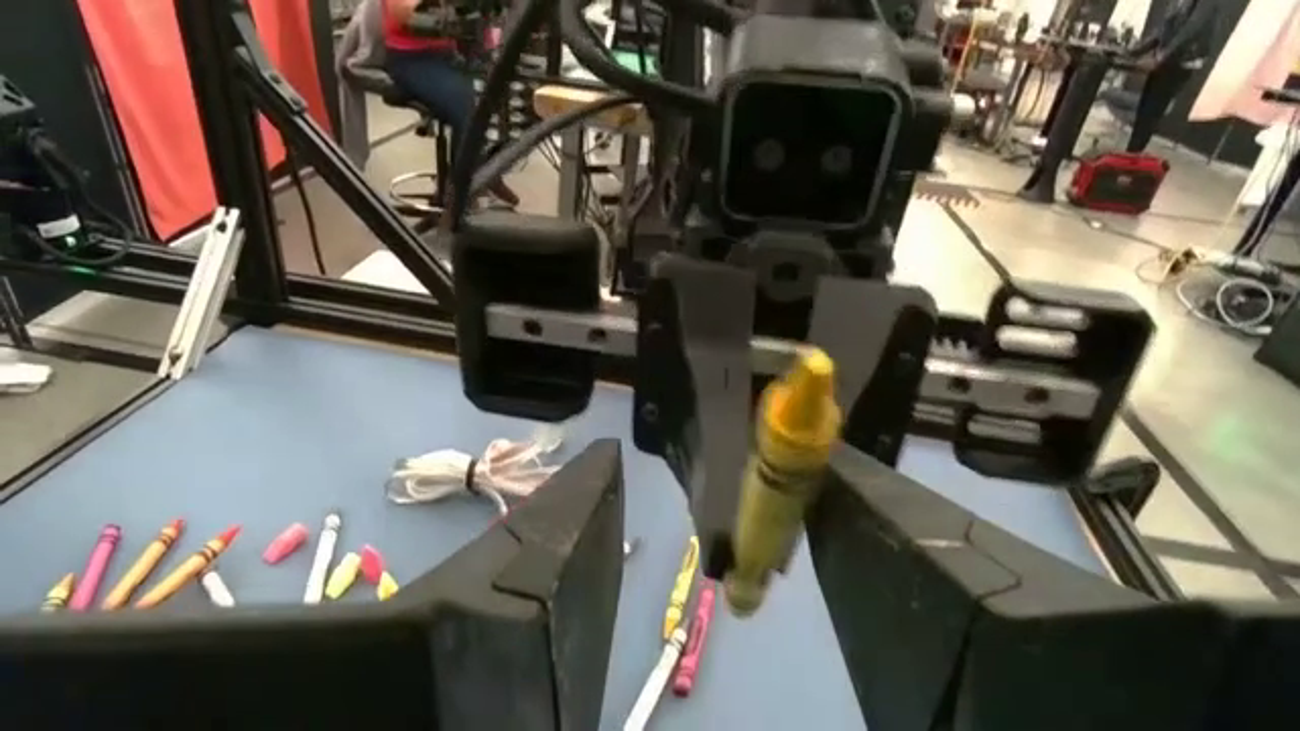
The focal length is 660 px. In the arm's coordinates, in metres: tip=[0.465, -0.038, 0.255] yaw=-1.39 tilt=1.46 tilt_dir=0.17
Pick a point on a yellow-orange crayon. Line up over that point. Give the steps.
Yellow-orange crayon: at (159, 545)
Where the gripper would land: below the picture
Offset right in the picture ≈ -0.263 m
Offset up in the picture ≈ 0.200 m
Picture right, in the arm's axes = (cos(yaw), sin(yaw)) = (cos(-1.39), sin(-1.39)) = (0.180, -0.984)
Picture up, in the arm's axes = (-sin(yaw), cos(yaw)) = (0.984, 0.180)
Move = offset right * picture right + offset up * picture up = -0.263 * (0.180, -0.984) + 0.200 * (0.984, 0.180) = (0.149, 0.295) m
Goal = tip + move = (0.465, -0.038) + (0.149, 0.295) = (0.614, 0.257) m
Length of the move = sqrt(0.149^2 + 0.295^2) = 0.330 m
Already lined up (within 0.02 m)? 0.330 >= 0.02, so no
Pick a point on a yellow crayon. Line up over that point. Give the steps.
Yellow crayon: at (346, 571)
Where the gripper would land: below the picture
Offset right in the picture ≈ -0.153 m
Offset up in the picture ≈ 0.193 m
Picture right, in the arm's axes = (cos(yaw), sin(yaw)) = (cos(-1.39), sin(-1.39)) = (0.180, -0.984)
Picture up, in the arm's axes = (-sin(yaw), cos(yaw)) = (0.984, 0.180)
Move = offset right * picture right + offset up * picture up = -0.153 * (0.180, -0.984) + 0.193 * (0.984, 0.180) = (0.162, 0.185) m
Goal = tip + move = (0.465, -0.038) + (0.162, 0.185) = (0.627, 0.147) m
Length of the move = sqrt(0.162^2 + 0.185^2) = 0.246 m
Already lined up (within 0.02 m)? 0.246 >= 0.02, so no
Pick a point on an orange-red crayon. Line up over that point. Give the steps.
Orange-red crayon: at (214, 547)
Where the gripper would land: below the picture
Offset right in the picture ≈ -0.230 m
Offset up in the picture ≈ 0.198 m
Picture right, in the arm's axes = (cos(yaw), sin(yaw)) = (cos(-1.39), sin(-1.39)) = (0.180, -0.984)
Picture up, in the arm's axes = (-sin(yaw), cos(yaw)) = (0.984, 0.180)
Move = offset right * picture right + offset up * picture up = -0.230 * (0.180, -0.984) + 0.198 * (0.984, 0.180) = (0.153, 0.262) m
Goal = tip + move = (0.465, -0.038) + (0.153, 0.262) = (0.618, 0.224) m
Length of the move = sqrt(0.153^2 + 0.262^2) = 0.303 m
Already lined up (within 0.02 m)? 0.303 >= 0.02, so no
